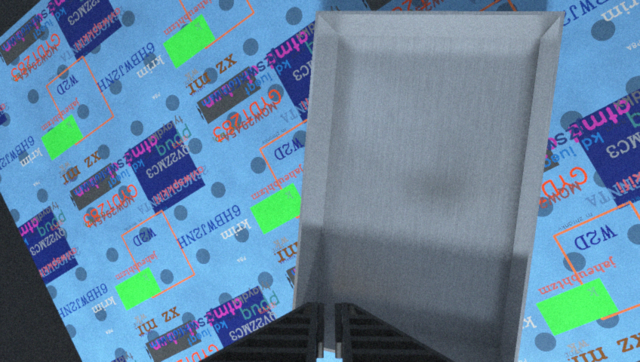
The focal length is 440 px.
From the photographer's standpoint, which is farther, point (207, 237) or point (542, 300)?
point (207, 237)

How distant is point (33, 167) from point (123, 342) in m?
0.234

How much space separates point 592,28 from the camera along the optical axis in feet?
1.144

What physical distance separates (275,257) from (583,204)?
0.281 m

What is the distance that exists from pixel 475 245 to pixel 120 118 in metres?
0.391

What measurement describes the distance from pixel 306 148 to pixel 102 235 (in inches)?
11.59

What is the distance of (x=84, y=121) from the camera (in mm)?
495

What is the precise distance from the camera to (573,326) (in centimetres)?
36.9

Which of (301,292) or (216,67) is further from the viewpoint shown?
(216,67)

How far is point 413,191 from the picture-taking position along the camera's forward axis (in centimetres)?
39.5

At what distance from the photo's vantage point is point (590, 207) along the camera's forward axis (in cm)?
35.9

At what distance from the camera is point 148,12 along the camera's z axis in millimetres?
461

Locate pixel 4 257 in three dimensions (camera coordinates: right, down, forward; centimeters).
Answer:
(-125.9, 30.5, 173.7)

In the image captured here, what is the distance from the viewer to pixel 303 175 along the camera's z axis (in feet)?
1.160

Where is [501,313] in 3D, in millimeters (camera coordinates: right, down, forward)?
(159, 116, 381)

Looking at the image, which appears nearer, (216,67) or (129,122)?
(216,67)

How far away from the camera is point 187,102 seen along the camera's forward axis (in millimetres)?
456
